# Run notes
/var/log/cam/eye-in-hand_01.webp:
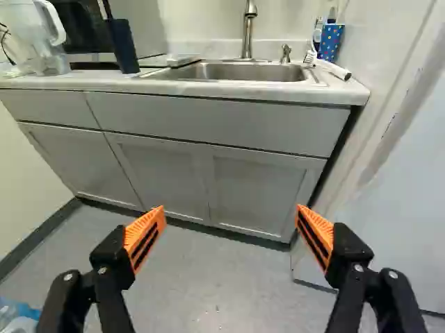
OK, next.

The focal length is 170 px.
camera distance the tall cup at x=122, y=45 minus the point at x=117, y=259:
47.0 centimetres
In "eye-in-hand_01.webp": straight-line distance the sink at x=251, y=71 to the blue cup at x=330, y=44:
34.9 centimetres
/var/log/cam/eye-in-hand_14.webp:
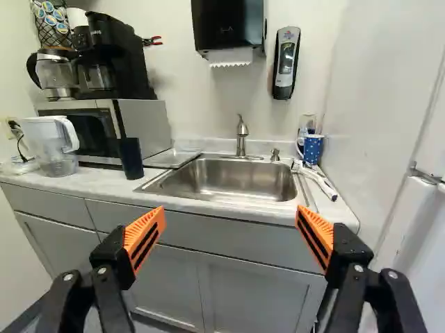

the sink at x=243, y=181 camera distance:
95.5 centimetres
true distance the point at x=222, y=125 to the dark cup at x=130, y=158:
57.6 centimetres
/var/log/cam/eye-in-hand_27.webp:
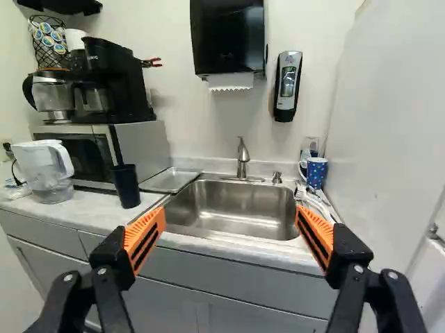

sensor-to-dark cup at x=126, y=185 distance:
62.5 centimetres
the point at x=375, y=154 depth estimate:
41.7 centimetres
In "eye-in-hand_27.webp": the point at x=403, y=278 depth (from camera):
9.6 centimetres
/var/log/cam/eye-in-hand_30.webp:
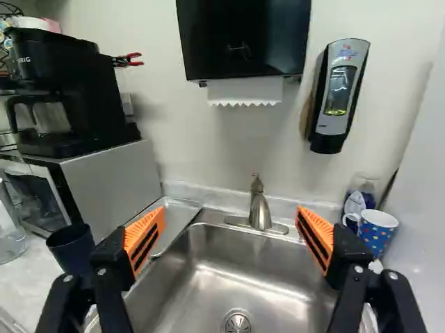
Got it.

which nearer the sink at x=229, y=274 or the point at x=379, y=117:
the point at x=379, y=117
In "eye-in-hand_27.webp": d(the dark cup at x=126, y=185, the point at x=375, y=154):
79.2 centimetres
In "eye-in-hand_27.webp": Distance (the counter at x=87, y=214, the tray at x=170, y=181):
35.6 centimetres
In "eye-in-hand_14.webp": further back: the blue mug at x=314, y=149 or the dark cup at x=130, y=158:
the blue mug
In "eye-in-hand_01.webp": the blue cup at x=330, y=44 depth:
68.6 centimetres
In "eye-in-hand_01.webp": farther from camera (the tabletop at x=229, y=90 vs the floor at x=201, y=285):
the floor
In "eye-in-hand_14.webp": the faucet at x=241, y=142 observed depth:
93.9 centimetres
